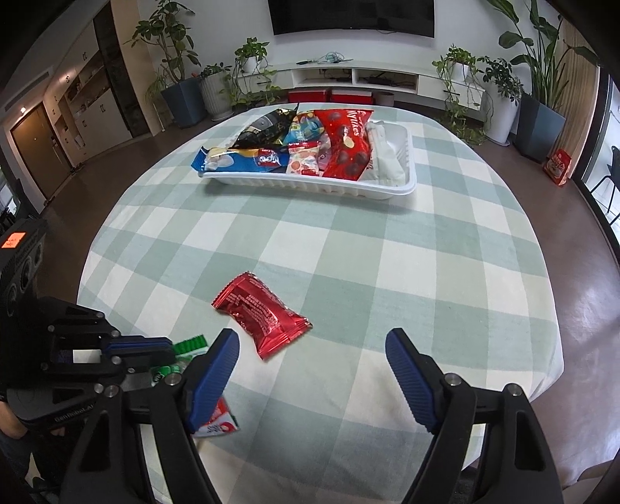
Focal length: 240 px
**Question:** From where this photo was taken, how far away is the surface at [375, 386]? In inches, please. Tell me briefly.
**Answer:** Somewhere near 5.8 inches.

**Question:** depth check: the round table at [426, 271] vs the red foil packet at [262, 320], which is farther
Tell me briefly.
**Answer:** The round table is the more distant one.

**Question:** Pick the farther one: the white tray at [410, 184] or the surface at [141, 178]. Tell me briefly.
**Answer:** The surface at [141, 178] is more distant.

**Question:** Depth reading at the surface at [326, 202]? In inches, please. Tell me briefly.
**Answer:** 9.8 inches, roughly.

